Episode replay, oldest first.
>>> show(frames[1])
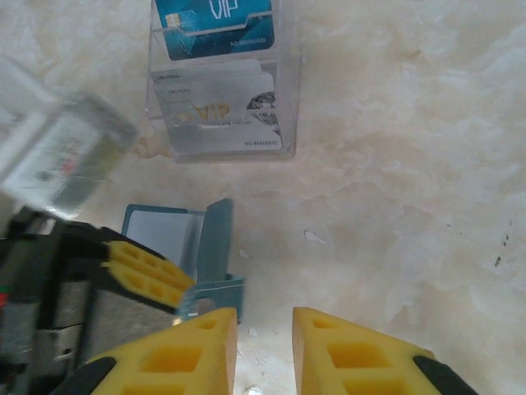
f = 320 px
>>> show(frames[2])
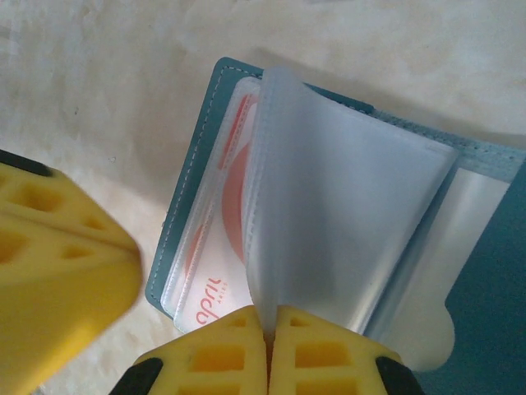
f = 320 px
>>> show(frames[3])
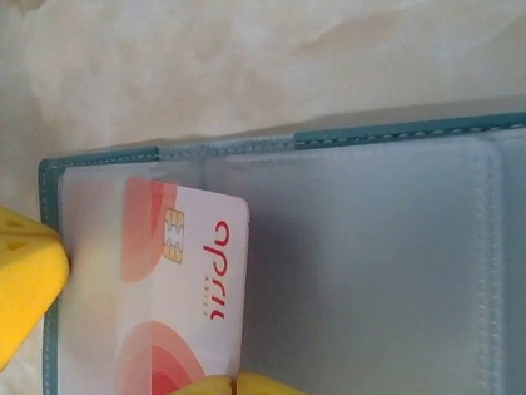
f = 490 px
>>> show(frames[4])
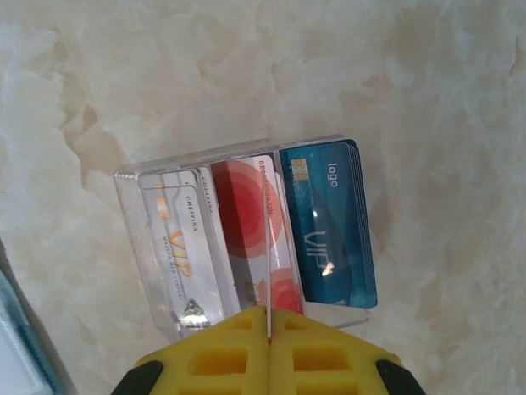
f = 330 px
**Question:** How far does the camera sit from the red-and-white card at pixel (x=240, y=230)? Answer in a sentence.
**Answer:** The distance between the camera and the red-and-white card at pixel (x=240, y=230) comes out to 16.9 centimetres.

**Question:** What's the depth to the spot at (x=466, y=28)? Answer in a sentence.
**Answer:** The distance between the lens and the spot at (x=466, y=28) is 23.9 centimetres.

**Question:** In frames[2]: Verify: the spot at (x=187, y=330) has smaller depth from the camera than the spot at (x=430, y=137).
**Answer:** No

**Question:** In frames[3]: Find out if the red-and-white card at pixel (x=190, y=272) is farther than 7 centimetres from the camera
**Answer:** Yes

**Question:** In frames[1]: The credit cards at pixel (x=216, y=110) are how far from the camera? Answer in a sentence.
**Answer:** The credit cards at pixel (x=216, y=110) have a depth from the camera of 23.7 centimetres.

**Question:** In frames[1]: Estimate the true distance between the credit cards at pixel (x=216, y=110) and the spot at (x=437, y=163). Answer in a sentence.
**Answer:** The distance from the credit cards at pixel (x=216, y=110) to the spot at (x=437, y=163) is 15.8 centimetres.

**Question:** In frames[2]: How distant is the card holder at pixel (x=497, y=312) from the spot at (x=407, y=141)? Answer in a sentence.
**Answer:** Measured in 3D, the distance from the spot at (x=407, y=141) to the card holder at pixel (x=497, y=312) is 4.9 centimetres.

